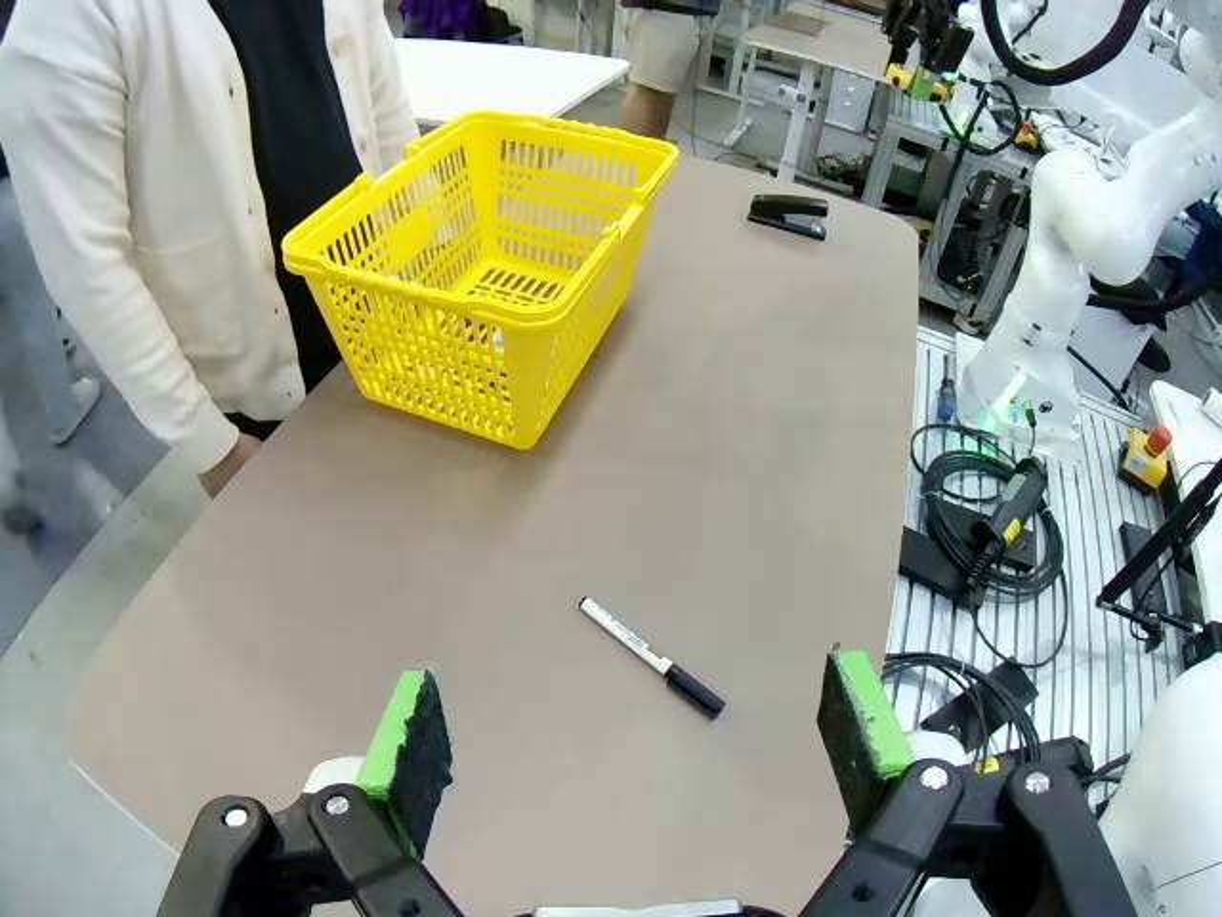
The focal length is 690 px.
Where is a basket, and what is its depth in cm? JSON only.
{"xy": [482, 276], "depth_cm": 80.7}
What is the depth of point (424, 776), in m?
0.120
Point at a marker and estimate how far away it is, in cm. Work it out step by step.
Location: (697, 696)
Opposite edges: (580, 601), (719, 712)
Apparent span = sqrt((719 - 580)^2 + (712 - 601)^2) = 178 px
Real span: about 13.7 cm
Distance = focal length * real span / apparent span = 690 * 13.7 / 178 = 53.1 cm
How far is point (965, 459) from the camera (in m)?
0.874
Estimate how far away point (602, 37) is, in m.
3.241
